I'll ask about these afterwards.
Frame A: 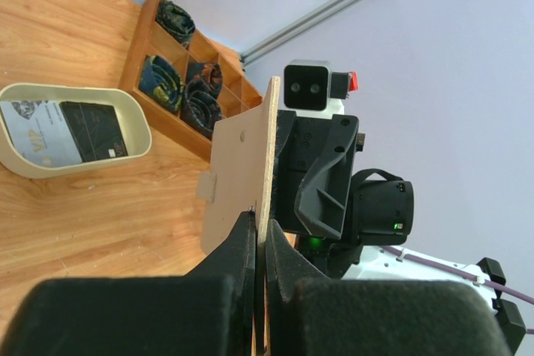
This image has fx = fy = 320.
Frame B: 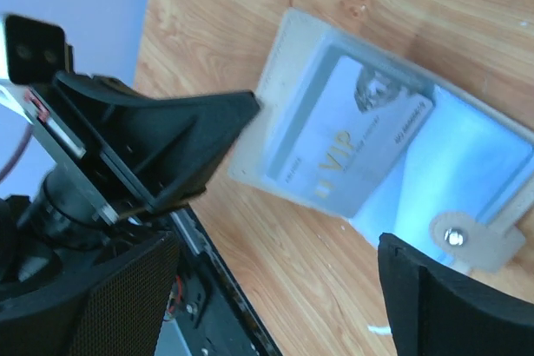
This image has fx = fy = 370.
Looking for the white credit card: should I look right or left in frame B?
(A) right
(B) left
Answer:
(A)
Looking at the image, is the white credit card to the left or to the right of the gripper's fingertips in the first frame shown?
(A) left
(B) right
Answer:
(A)
